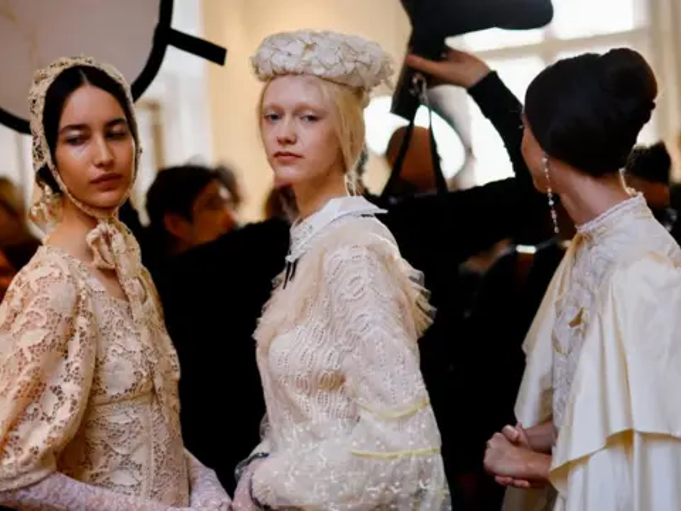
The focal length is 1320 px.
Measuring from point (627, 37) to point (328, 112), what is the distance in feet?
12.2

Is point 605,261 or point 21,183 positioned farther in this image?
point 21,183

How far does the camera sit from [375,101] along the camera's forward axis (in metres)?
3.25

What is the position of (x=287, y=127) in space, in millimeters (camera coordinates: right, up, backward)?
(-92, 223, -2291)

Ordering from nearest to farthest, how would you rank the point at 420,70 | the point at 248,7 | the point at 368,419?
the point at 368,419 < the point at 420,70 < the point at 248,7

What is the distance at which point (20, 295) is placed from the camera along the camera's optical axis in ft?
7.00

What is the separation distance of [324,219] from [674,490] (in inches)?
29.0

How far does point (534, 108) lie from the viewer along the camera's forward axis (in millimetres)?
2332

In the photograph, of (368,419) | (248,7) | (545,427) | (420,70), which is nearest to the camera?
(368,419)

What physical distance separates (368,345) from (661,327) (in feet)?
1.59

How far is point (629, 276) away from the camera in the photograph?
220cm

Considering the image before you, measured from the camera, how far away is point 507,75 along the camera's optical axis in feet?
11.7

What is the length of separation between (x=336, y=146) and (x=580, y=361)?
56cm

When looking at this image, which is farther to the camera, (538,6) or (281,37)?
(538,6)

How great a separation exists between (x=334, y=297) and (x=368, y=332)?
3.8 inches

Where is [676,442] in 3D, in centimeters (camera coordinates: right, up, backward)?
(55, -30, -217)

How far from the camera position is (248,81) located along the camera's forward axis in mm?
4096

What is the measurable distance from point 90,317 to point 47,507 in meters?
0.31

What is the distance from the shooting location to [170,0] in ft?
10.2

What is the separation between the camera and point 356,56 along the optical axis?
7.59 ft

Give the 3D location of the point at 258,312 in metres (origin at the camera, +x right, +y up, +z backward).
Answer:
(-0.19, -0.13, -3.00)

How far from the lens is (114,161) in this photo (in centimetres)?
228
